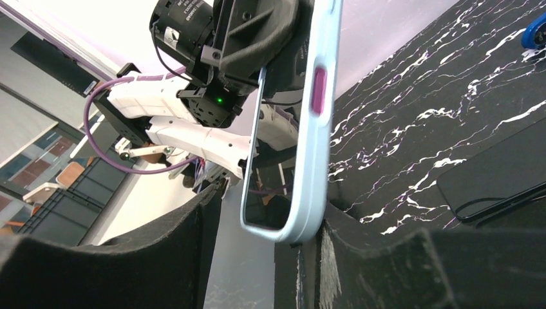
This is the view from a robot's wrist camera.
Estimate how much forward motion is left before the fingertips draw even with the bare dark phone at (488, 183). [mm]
Looks like 83 mm.
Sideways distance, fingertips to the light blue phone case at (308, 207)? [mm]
About 19 mm to the right, I think.
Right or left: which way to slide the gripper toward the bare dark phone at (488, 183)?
Confirmed: right.
